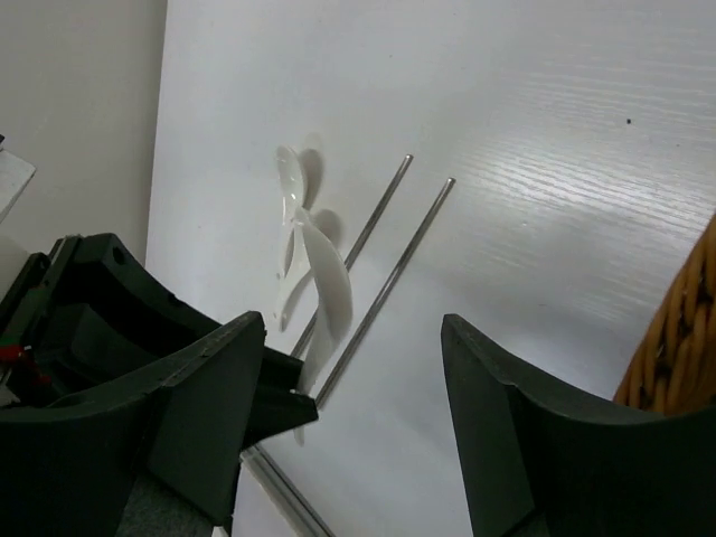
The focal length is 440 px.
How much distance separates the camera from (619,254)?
0.21 m

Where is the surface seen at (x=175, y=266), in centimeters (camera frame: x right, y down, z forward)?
(-27.1, 0.2, 61.4)

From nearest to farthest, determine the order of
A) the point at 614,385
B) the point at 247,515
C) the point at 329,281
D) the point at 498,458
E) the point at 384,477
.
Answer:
1. the point at 498,458
2. the point at 329,281
3. the point at 614,385
4. the point at 384,477
5. the point at 247,515

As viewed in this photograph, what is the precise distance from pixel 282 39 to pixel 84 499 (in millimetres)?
424

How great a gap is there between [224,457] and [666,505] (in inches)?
3.87

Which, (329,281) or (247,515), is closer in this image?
(329,281)

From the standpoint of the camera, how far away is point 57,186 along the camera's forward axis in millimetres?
613

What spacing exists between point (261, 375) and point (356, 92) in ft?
0.75

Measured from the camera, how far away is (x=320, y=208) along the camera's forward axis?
372 mm

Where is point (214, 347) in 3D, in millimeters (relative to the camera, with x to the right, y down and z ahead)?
(-38, 20, 108)

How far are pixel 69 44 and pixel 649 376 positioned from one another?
0.73 metres

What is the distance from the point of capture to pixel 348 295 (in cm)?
19.2

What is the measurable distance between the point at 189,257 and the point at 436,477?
42.7 cm

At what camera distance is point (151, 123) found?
2.176 ft

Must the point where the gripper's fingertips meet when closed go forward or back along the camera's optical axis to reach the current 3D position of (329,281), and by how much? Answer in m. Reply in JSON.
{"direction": "forward", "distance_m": 0.043}

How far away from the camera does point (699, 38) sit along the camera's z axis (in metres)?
0.18

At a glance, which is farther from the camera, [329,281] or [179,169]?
[179,169]

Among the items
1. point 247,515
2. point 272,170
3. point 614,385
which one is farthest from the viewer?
point 247,515

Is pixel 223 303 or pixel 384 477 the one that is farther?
pixel 223 303

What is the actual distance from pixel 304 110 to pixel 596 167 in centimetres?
25.4

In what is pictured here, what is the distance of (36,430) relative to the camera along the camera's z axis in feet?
0.16

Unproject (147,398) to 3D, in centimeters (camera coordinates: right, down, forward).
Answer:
(-3.8, 2.3, 7.6)

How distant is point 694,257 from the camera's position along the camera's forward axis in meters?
0.14

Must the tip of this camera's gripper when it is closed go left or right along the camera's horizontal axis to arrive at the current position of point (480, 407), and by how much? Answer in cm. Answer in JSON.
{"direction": "right", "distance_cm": 3.0}

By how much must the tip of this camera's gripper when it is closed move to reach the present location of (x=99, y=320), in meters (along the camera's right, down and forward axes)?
(-0.089, 0.000, 0.004)

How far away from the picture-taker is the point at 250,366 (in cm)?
13.3

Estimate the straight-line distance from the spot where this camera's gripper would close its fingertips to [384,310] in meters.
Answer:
0.18
